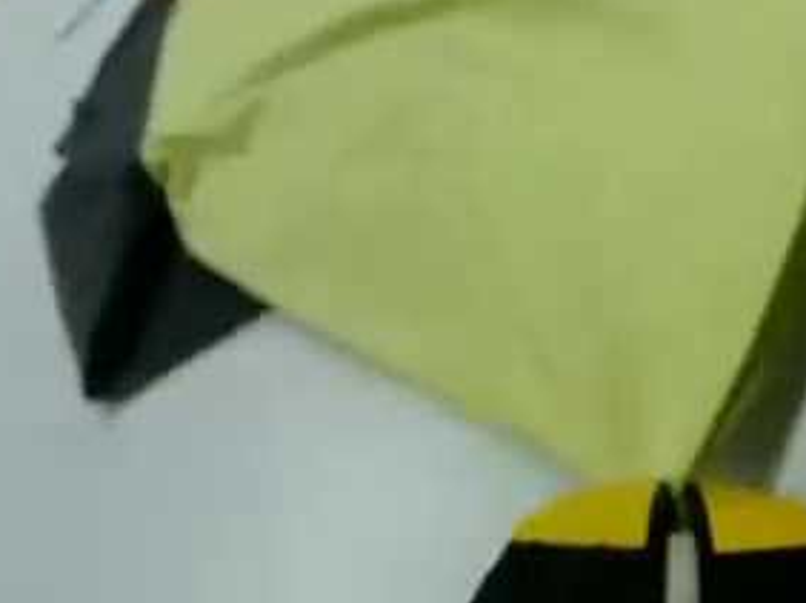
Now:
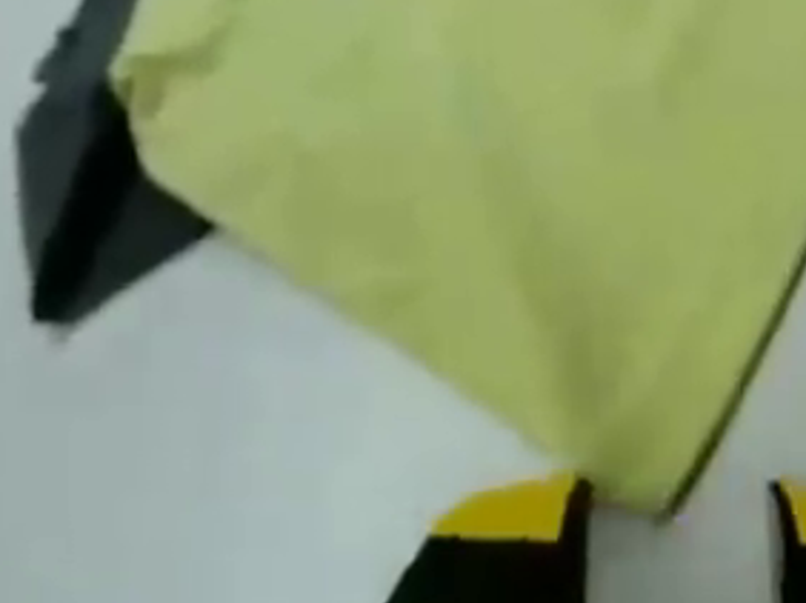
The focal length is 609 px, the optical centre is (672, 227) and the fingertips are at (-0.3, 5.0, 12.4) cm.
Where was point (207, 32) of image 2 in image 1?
[234, 113]
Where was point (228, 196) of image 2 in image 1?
[272, 272]
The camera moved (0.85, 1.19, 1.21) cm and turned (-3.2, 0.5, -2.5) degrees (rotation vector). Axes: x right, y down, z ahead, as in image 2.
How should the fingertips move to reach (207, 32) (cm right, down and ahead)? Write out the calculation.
Same point in image 1: (234, 113)
Lens distortion: too large to triangulate
Depth ≈ 18.3 cm
Right of the camera ≈ -18.8 cm
Down from the camera ≈ -7.9 cm
From the fingertips = (right, down, depth) - fingertips = (-18.8, -7.9, 18.3) - (-0.3, 5.0, 12.4) = (-18.5, -12.9, 5.9) cm
Between the fingers? no
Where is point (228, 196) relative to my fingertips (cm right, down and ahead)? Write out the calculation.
Same point in image 1: (272, 272)
Lens distortion: too large to triangulate
Depth ≈ 15.9 cm
Right of the camera ≈ -14.4 cm
Down from the camera ≈ -1.0 cm
From the fingertips = (right, down, depth) - fingertips = (-14.4, -1.0, 15.9) - (-0.3, 5.0, 12.4) = (-14.1, -6.0, 3.5) cm
Between the fingers? no
